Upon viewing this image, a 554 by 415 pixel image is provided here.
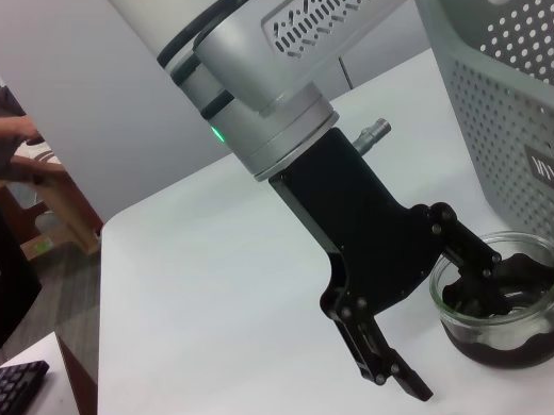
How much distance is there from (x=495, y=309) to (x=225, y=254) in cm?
28.7

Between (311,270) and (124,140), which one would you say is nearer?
(311,270)

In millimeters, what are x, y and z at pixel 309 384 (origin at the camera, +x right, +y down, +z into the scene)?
(21, 115, 422)

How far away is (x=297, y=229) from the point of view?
0.575 meters

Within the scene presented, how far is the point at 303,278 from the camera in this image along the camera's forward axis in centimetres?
51.5

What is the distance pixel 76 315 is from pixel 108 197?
1.336 m

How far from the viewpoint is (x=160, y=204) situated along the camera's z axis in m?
0.742

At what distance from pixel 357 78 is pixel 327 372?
1.635ft

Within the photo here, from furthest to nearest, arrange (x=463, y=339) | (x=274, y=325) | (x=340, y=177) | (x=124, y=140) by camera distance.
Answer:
(x=124, y=140) > (x=274, y=325) > (x=463, y=339) > (x=340, y=177)

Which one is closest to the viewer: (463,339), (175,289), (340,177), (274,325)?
(340,177)

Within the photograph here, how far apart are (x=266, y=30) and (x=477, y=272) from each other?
17.7cm

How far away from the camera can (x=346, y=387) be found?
406 mm

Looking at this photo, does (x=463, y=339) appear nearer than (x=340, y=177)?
No

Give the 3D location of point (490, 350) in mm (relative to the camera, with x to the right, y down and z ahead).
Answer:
(117, 79, 358)

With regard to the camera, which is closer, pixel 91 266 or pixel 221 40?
pixel 221 40

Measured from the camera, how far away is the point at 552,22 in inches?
18.69

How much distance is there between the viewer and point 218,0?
277 millimetres

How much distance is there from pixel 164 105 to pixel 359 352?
0.558 metres

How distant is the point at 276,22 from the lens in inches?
10.33

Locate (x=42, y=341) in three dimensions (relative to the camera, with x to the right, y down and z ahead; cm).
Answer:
(-36.4, 20.7, 101.8)

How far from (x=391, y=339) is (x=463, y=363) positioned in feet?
0.174

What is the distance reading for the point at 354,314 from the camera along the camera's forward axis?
1.043 feet

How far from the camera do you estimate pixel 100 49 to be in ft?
2.529
